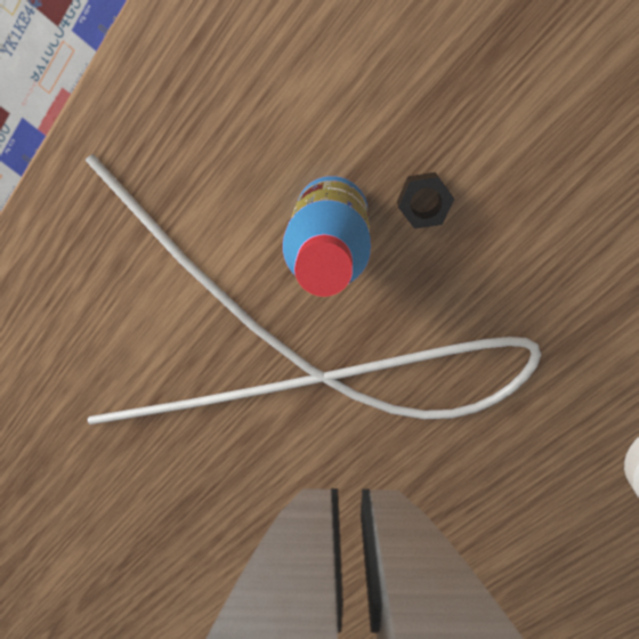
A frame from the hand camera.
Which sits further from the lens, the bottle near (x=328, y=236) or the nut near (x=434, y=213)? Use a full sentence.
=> Measured from the camera, the farther of the nut near (x=434, y=213) and the bottle near (x=328, y=236) is the nut.
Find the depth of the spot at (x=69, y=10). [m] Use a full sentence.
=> From the viewpoint of this photo, the spot at (x=69, y=10) is 1.087 metres away.
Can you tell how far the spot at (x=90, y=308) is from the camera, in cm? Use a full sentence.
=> The distance between the lens and the spot at (x=90, y=308) is 43.3 centimetres.
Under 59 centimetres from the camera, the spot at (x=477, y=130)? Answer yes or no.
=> yes
